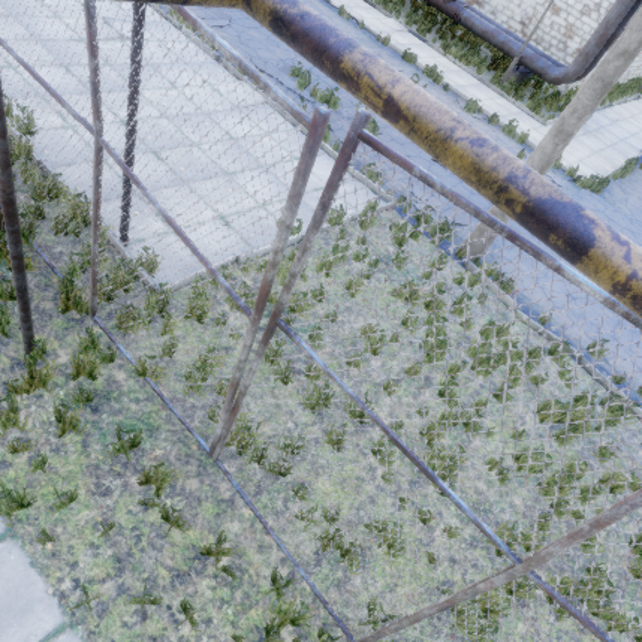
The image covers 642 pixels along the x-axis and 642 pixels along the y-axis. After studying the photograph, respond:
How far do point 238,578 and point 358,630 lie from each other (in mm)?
1376

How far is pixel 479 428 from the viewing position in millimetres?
6966

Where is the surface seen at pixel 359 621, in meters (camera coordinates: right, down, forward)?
(0.38, 2.97, 4.43)

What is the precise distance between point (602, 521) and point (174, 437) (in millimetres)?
4219

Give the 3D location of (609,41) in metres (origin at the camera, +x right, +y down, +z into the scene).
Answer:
(10.93, -10.46, 20.36)

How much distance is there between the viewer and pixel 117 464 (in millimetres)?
4873

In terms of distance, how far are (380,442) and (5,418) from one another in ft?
13.9

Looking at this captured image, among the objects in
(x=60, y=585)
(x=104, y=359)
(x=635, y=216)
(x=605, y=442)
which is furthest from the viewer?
(x=635, y=216)

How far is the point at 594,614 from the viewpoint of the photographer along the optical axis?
18.8 ft

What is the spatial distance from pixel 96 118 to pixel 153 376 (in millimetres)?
2799

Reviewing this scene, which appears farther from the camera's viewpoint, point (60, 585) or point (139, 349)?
point (139, 349)

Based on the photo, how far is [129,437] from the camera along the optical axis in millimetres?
4813

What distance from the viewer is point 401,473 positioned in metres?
6.17

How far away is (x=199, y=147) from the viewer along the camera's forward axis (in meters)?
9.76

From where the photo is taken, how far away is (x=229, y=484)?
17.0 ft

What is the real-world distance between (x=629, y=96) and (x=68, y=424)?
34.8 metres

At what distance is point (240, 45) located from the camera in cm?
1405

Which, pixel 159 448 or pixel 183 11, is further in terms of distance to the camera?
pixel 159 448

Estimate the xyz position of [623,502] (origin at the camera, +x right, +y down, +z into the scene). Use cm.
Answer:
(167, 102, 266)

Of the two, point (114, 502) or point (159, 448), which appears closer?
point (114, 502)

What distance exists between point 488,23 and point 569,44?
4.80 metres

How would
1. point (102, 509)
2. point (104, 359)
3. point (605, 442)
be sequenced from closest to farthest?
point (102, 509) → point (104, 359) → point (605, 442)

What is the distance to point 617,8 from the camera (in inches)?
750
